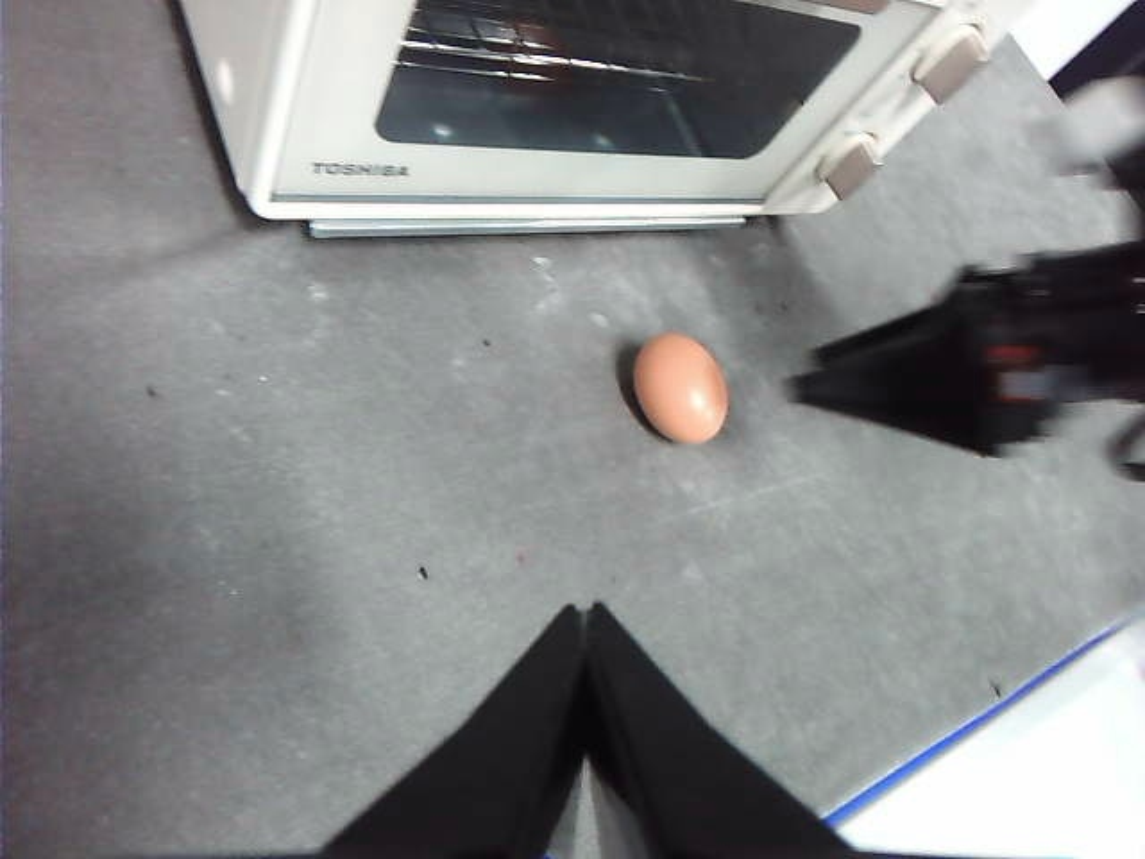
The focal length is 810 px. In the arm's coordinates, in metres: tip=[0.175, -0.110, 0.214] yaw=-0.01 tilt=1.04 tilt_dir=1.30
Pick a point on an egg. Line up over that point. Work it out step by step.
Egg: at (677, 376)
Going straight down, the gripper lands at: (344, 842)
Gap right in the image ≈ 0.123 m
Gap up in the image ≈ 0.216 m
Image right, in the arm's axes = (cos(yaw), sin(yaw)) = (cos(-0.01), sin(-0.01)) = (1.000, -0.010)
Image up, in the arm's axes = (-sin(yaw), cos(yaw)) = (0.010, 1.000)
Move = gap right × image right + gap up × image up = 0.123 × (1.000, -0.010) + 0.216 × (0.010, 1.000) = (0.125, 0.215) m
New position = tip + move = (0.175, -0.110) + (0.125, 0.215) = (0.300, 0.105) m
Length of the move = √(0.125² + 0.215²) = 0.249 m
Already lined up (within 0.02 m)? 0.249 ≥ 0.02, so no
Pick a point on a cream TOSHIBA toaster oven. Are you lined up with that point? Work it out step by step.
Cream TOSHIBA toaster oven: at (380, 117)
Going straight down, the gripper lands at: (344, 842)
Gap right in the image ≈ -0.046 m (measured in the arm's xy plane; from this camera angle, the point appears right of the landing spot)
Gap up in the image ≈ 0.237 m
Image right, in the arm's axes = (cos(yaw), sin(yaw)) = (cos(-0.01), sin(-0.01)) = (1.000, -0.010)
Image up, in the arm's axes = (-sin(yaw), cos(yaw)) = (0.010, 1.000)
Move = gap right × image right + gap up × image up = -0.046 × (1.000, -0.010) + 0.237 × (0.010, 1.000) = (-0.044, 0.237) m
New position = tip + move = (0.175, -0.110) + (-0.044, 0.237) = (0.131, 0.127) m
Length of the move = √((-0.044)² + 0.237²) = 0.241 m
Lined up (within 0.02 m)? 0.241 ≥ 0.02, so no
